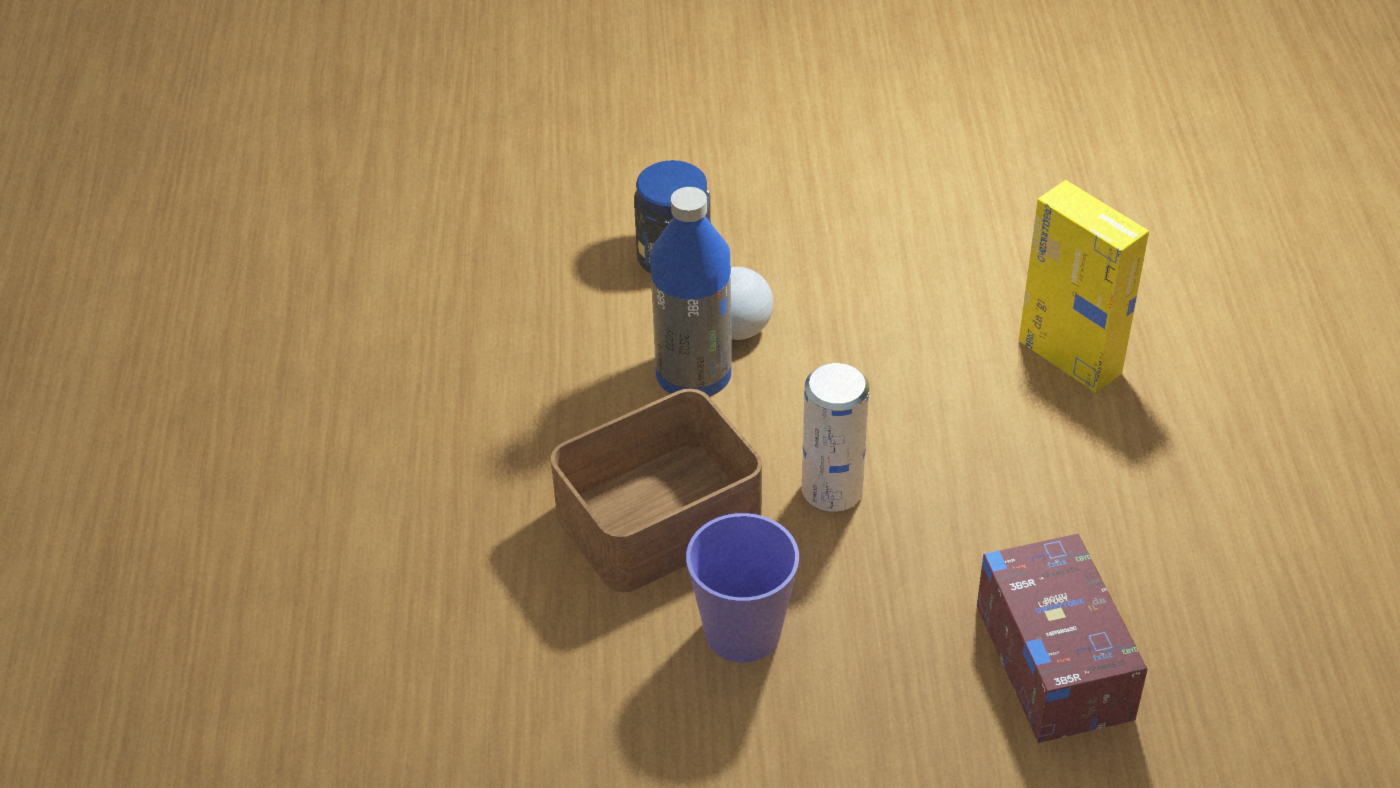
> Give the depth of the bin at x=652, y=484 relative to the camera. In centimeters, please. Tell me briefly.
Roughly 174 cm.
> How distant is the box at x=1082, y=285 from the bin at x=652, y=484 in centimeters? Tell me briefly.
approx 41 cm
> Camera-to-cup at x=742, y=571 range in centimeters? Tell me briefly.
Roughly 162 cm.
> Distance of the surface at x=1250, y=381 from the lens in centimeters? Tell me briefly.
Estimated at 181 cm.
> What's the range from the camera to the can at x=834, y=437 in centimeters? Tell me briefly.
Looks like 164 cm.
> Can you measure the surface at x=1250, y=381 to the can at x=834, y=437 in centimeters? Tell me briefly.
Just about 43 cm.
